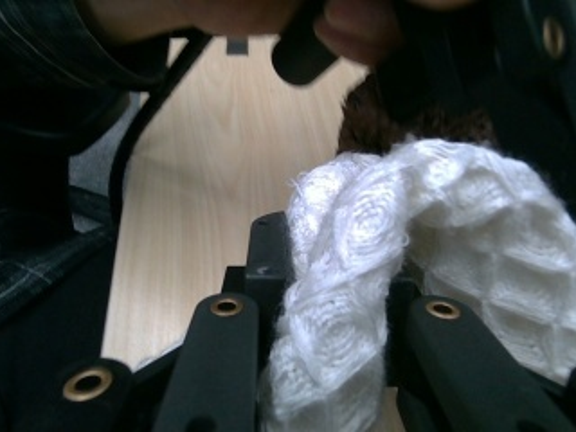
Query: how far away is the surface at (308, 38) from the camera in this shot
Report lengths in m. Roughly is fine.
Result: 0.14
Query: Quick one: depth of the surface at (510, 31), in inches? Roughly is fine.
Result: 3
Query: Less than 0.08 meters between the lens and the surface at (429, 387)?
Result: yes
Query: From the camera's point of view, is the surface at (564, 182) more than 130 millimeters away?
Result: no
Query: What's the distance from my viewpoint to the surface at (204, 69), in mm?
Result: 350
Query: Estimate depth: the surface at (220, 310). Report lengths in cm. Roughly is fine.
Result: 7
